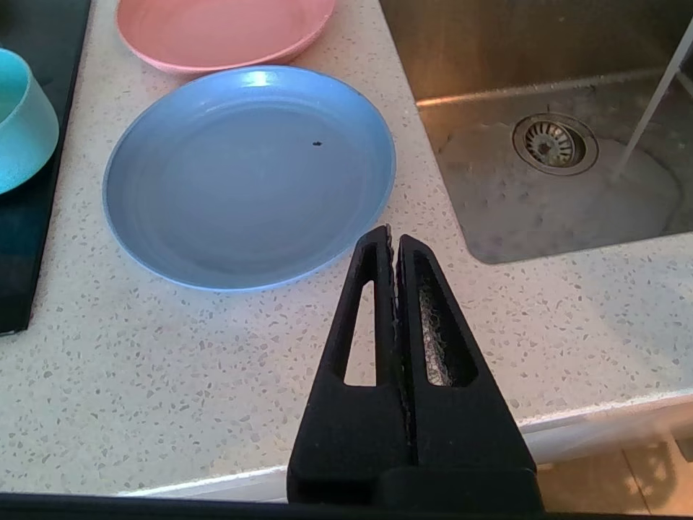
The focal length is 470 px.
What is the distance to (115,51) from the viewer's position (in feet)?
1.401

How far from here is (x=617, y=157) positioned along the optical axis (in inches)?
25.58

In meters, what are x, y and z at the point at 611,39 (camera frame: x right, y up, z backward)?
(0.379, 0.317, -0.672)

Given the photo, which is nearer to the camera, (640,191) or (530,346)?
(530,346)

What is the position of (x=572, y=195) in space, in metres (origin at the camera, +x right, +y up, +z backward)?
(0.299, 0.085, -0.618)

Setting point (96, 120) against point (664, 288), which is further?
point (96, 120)

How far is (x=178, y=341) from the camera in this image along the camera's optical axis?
28.9 centimetres

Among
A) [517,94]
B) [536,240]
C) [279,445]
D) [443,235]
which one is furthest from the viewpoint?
[517,94]

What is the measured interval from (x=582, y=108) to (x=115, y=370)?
711 millimetres

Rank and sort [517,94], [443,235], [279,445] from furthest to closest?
[517,94]
[443,235]
[279,445]

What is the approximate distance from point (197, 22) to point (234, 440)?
39.4cm

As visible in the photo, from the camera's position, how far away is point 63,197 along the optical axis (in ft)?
1.138

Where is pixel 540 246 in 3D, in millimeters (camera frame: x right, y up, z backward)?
(239, 16, -578)

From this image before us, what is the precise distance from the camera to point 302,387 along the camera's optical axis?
0.273 metres

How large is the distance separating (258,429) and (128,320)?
4.42 inches

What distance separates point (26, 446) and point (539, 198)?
593 mm

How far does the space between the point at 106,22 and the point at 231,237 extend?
294 millimetres

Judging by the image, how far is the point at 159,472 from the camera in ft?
0.825

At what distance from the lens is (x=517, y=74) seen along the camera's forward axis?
2.268ft

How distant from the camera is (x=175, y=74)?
1.271 ft

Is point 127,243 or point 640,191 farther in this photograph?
point 640,191

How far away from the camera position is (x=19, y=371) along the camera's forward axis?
28.1cm

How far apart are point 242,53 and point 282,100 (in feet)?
0.290
